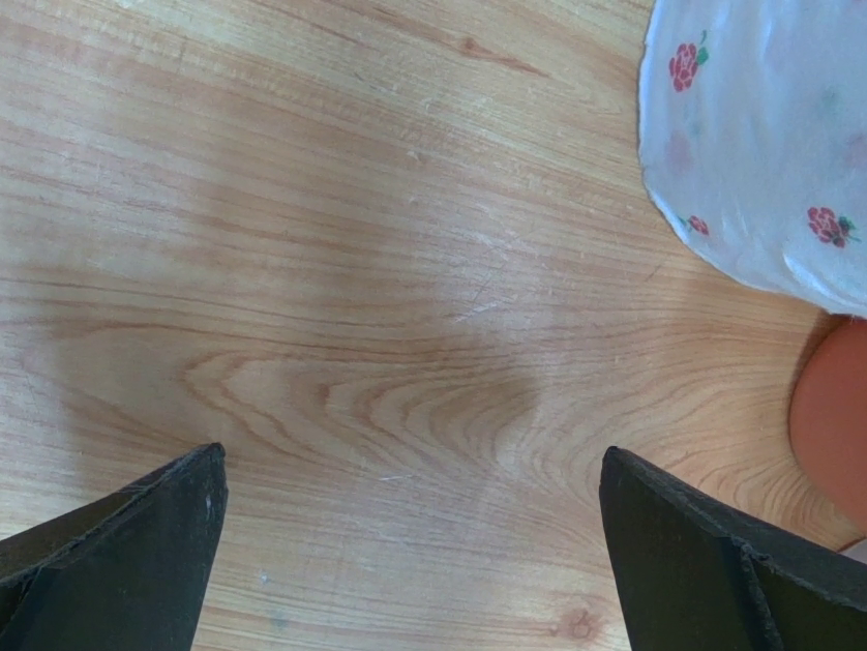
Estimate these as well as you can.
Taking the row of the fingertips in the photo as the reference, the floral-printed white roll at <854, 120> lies above it.
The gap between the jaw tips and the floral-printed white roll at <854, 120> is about 10.2 centimeters.
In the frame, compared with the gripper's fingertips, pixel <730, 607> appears lower.
